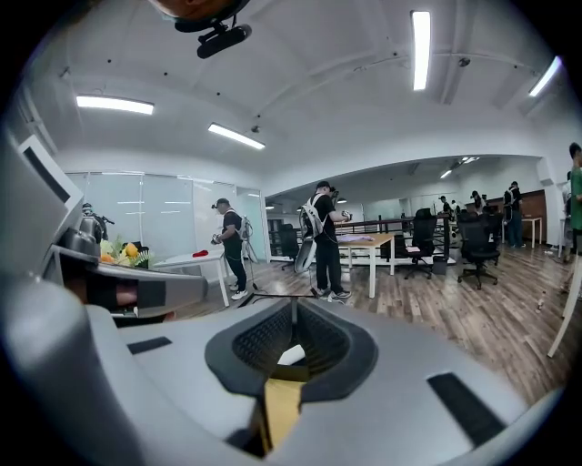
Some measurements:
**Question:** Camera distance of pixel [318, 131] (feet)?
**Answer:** 10.3 ft.

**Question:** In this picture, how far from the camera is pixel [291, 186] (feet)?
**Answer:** 12.4 ft.

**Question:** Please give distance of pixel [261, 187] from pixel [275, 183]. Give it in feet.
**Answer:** 1.7 ft.

